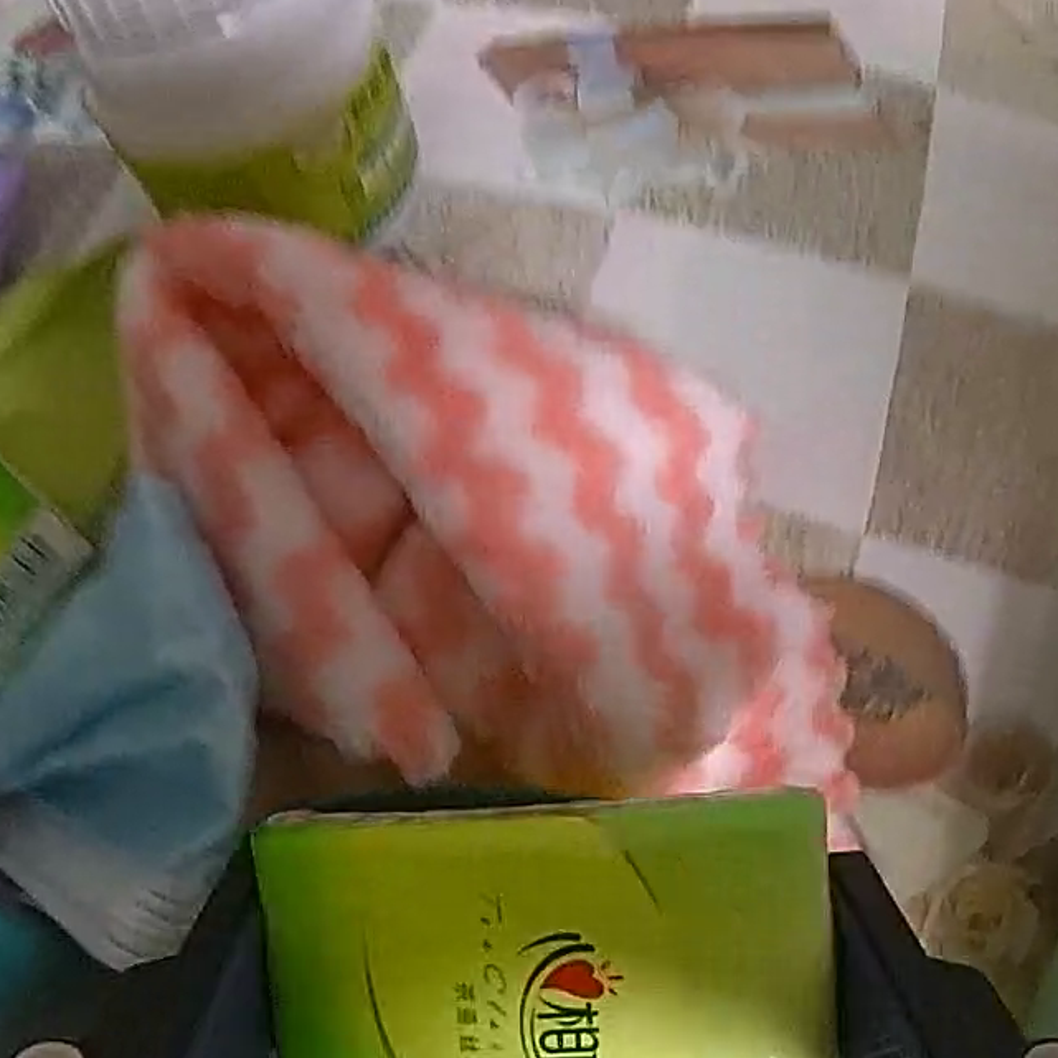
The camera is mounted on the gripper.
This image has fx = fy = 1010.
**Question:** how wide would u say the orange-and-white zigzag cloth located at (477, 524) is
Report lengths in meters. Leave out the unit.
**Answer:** 0.074

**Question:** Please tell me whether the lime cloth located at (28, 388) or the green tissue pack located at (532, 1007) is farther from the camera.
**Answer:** lime cloth

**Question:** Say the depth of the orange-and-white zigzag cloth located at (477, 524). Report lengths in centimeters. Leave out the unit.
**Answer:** 14.3

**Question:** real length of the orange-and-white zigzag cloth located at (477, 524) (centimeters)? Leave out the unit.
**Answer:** 12.5

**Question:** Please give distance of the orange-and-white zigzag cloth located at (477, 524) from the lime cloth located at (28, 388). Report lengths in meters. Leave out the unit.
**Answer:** 0.139

